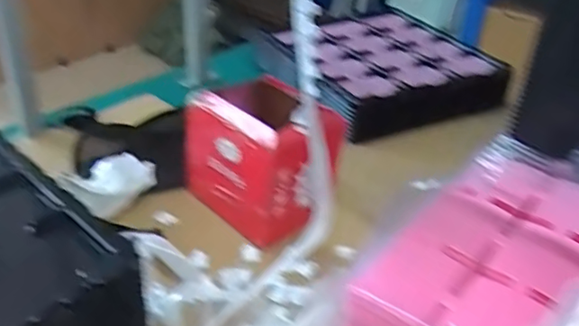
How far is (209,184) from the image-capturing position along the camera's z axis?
2.325 feet

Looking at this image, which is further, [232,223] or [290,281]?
[232,223]

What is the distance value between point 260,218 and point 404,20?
2.061ft

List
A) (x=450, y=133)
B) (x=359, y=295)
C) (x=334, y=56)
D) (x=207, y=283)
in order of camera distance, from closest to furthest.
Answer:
1. (x=359, y=295)
2. (x=207, y=283)
3. (x=450, y=133)
4. (x=334, y=56)

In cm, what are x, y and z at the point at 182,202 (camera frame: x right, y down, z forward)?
(-13.9, 5.1, 75.2)

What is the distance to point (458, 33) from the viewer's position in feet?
6.636

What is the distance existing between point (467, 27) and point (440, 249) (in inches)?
63.57

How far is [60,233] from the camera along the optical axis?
49.0cm

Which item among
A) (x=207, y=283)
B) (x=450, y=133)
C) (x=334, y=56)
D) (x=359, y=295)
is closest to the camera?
(x=359, y=295)

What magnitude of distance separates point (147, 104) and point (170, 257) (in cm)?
34.3

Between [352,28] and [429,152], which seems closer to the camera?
[429,152]

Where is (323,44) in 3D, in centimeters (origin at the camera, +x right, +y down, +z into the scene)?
(6.1, -21.3, 104.6)

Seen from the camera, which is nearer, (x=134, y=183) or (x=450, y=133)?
(x=134, y=183)

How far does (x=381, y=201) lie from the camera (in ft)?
3.088

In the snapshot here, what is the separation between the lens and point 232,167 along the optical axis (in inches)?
26.48

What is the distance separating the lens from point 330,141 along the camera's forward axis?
2.232 feet

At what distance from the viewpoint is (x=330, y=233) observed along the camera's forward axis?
0.949 m

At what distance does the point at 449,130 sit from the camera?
91.0 centimetres

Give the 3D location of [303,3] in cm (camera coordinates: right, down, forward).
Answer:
(1.1, -12.5, 45.4)

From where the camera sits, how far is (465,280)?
1.605ft

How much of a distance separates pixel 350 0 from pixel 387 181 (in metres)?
1.442

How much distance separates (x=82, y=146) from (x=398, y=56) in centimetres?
54.3

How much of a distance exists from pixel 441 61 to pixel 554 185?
16.35 inches
